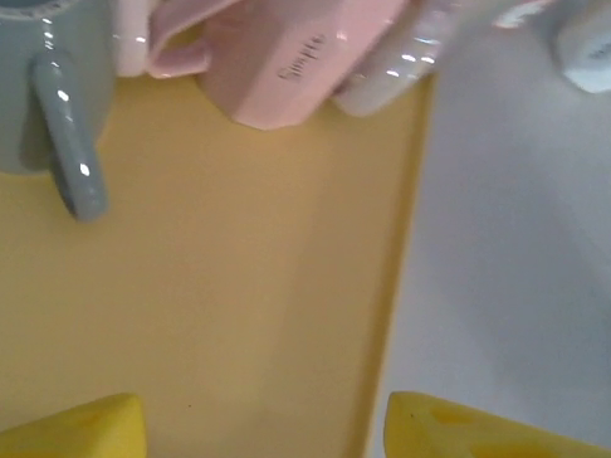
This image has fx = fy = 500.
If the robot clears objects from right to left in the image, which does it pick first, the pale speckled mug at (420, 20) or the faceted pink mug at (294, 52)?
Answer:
the pale speckled mug
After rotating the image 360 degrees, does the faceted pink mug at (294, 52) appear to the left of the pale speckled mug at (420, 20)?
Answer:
yes
